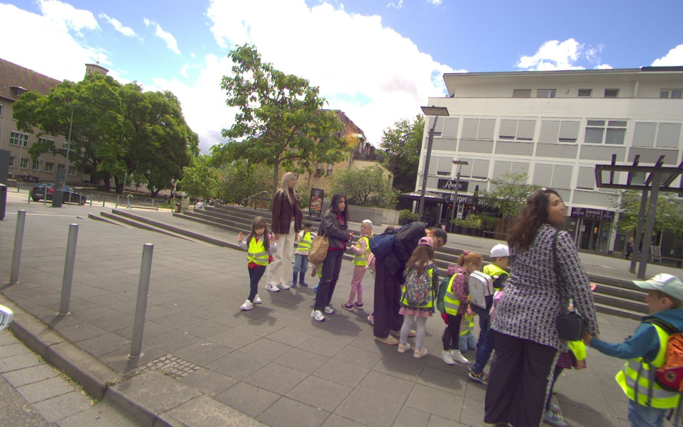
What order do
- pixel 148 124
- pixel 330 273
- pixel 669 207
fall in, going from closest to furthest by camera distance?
pixel 330 273 → pixel 669 207 → pixel 148 124

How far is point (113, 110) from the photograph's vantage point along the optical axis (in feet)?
152

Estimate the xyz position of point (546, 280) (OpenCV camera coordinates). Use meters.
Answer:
(1.28, 0.35, 2.20)

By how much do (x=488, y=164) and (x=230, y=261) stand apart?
26.7 m

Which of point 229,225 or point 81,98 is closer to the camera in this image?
point 229,225

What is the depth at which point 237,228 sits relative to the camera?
12835 millimetres

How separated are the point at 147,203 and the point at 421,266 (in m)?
53.8

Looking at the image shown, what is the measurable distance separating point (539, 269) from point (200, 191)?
40855 mm

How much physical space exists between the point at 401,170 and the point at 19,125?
5118 cm

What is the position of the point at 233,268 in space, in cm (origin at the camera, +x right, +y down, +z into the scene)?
(-218, 87, 699)

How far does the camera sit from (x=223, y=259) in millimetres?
7975

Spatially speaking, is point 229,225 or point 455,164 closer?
point 229,225

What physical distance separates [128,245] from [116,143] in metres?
56.0

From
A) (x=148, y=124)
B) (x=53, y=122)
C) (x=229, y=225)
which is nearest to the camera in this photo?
(x=229, y=225)

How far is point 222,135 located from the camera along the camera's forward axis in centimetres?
1519

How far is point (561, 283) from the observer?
2.17 metres

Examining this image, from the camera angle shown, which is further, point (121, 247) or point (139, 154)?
point (139, 154)

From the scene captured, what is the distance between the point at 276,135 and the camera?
16.7 meters

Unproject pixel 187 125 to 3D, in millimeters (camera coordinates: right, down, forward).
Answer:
(-27721, -16702, 62645)

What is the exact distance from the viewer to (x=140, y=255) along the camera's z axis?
736 cm

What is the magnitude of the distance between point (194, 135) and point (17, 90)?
980 inches

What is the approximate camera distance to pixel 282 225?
546 centimetres

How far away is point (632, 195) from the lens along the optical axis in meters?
22.5
